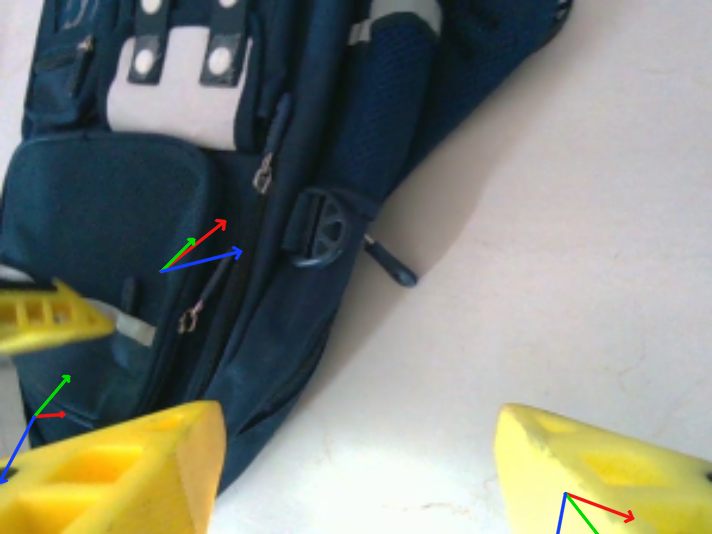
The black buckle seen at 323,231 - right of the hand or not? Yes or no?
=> No.
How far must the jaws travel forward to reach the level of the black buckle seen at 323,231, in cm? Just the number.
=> 9.3
